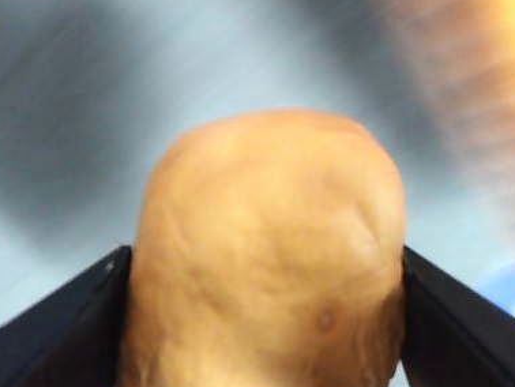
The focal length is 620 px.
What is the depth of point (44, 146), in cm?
21.4
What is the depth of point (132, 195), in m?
0.227
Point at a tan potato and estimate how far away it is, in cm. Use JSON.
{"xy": [266, 319], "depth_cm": 10.0}
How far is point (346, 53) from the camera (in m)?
0.258
